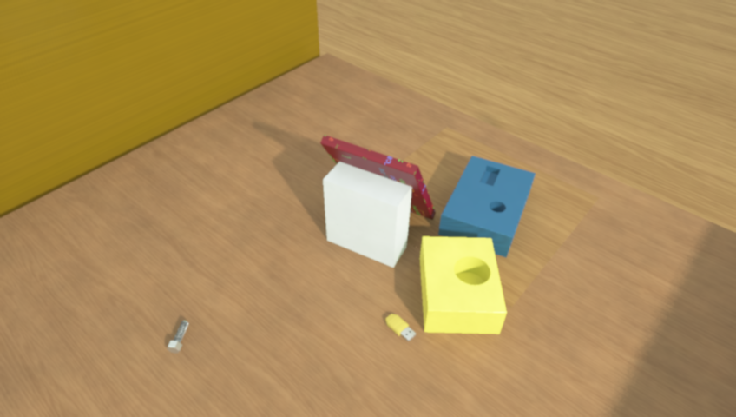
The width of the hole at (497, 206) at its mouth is 21 mm.
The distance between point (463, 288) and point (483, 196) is 156 mm.
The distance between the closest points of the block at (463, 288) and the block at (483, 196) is 15 mm.
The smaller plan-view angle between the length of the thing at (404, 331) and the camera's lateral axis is 47 deg.
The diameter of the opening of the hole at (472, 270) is 40 mm.
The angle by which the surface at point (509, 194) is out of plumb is 90 deg.
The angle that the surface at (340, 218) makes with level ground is 90 deg.
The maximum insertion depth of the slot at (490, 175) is 9 mm.
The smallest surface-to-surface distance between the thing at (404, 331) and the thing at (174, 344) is 213 mm.
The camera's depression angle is 44 deg.
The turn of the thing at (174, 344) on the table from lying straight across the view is 83 deg.
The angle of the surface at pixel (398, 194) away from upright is 89 deg.
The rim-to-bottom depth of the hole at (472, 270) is 28 mm.
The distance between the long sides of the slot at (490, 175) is 19 mm.
